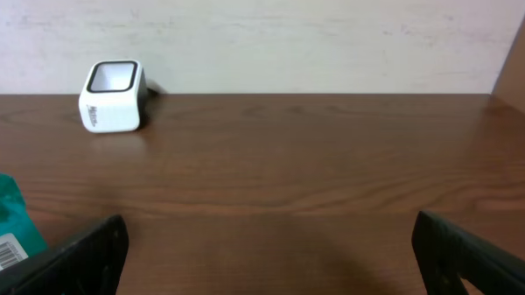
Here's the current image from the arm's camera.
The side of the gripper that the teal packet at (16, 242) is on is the left.
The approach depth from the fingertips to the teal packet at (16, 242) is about 6.6 centimetres.
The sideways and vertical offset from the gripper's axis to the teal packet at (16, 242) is 16.4 centimetres to the left and 6.9 centimetres down.
